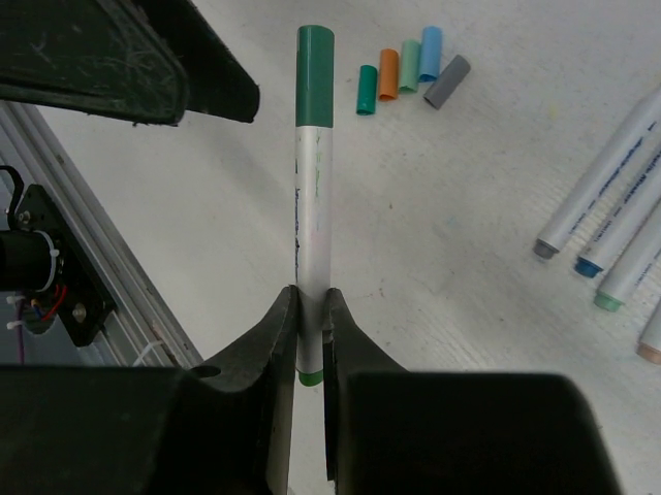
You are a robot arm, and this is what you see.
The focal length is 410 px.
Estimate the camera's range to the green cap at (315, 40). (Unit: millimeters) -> 125 millimeters from the camera.
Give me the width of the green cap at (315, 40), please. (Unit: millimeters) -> 12 millimeters
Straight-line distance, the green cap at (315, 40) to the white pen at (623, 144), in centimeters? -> About 16.8 centimeters.
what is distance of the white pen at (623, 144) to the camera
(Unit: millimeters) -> I'd say 199 millimeters.
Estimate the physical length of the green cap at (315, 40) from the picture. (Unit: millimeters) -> around 30 millimeters
